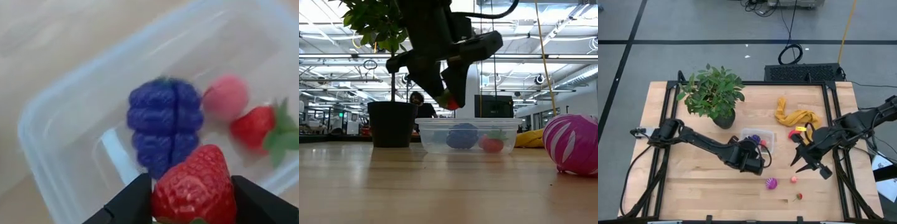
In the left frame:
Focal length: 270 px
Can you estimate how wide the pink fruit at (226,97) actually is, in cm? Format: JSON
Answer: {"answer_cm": 2.8}
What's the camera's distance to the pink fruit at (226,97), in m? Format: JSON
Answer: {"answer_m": 0.175}
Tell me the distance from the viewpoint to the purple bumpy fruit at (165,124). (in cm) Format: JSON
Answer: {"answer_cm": 15.3}
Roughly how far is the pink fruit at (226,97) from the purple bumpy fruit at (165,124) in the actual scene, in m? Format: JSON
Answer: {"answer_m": 0.049}
